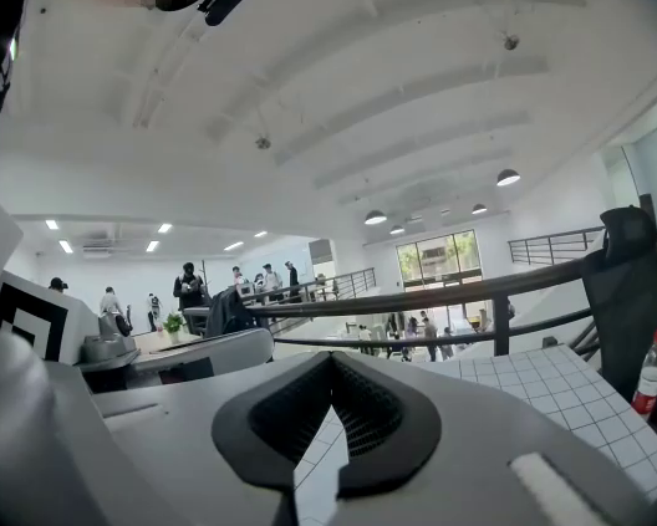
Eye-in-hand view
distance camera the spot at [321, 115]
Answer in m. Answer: ~2.4 m
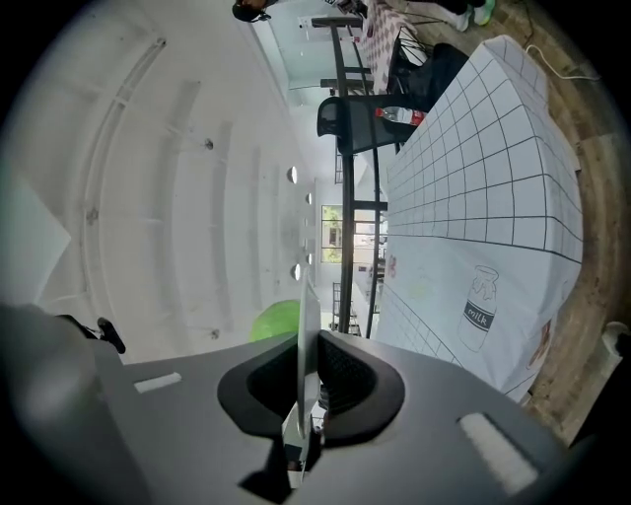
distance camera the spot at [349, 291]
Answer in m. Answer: ~1.0 m
